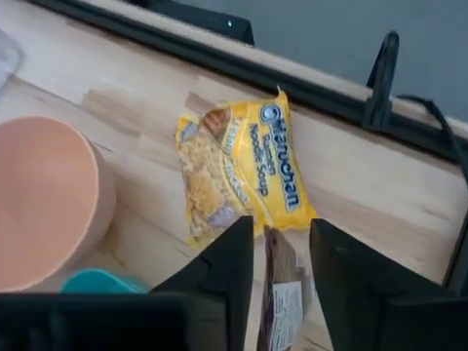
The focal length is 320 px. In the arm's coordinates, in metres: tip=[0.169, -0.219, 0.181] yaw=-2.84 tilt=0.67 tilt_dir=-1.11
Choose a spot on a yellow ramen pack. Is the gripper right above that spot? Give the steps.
Yellow ramen pack: at (240, 166)
Going straight down, the gripper lands at: (289, 252)
Offset right in the image ≈ -0.041 m
Offset up in the image ≈ 0.077 m
Image right, in the arm's axes = (cos(yaw), sin(yaw)) = (cos(-2.84), sin(-2.84)) = (-0.955, -0.297)
Image up, in the arm's axes = (-sin(yaw), cos(yaw)) = (0.297, -0.955)
Move = offset right × image right + offset up × image up = -0.041 × (-0.955, -0.297) + 0.077 × (0.297, -0.955) = (0.062, -0.061) m
Goal = tip + move = (0.169, -0.219) + (0.062, -0.061) = (0.231, -0.280) m
Length of the move = √(0.062² + (-0.061)²) = 0.087 m
Lined up (within 0.02 m)? 0.087 ≥ 0.02, so no
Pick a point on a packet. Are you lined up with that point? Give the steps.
Packet: at (280, 288)
Going straight down, the gripper lands at: (289, 252)
Offset right in the image ≈ -0.006 m
Offset up in the image ≈ -0.022 m
Image right, in the arm's axes = (cos(yaw), sin(yaw)) = (cos(-2.84), sin(-2.84)) = (-0.955, -0.297)
Image up, in the arm's axes = (-sin(yaw), cos(yaw)) = (0.297, -0.955)
Move = offset right × image right + offset up × image up = -0.006 × (-0.955, -0.297) + (-0.022) × (0.297, -0.955) = (-0.001, 0.023) m
Goal = tip + move = (0.169, -0.219) + (-0.001, 0.023) = (0.168, -0.196) m
Length of the move = √((-0.001)² + 0.023²) = 0.023 m
Lined up (within 0.02 m)? 0.023 ≥ 0.02, so no
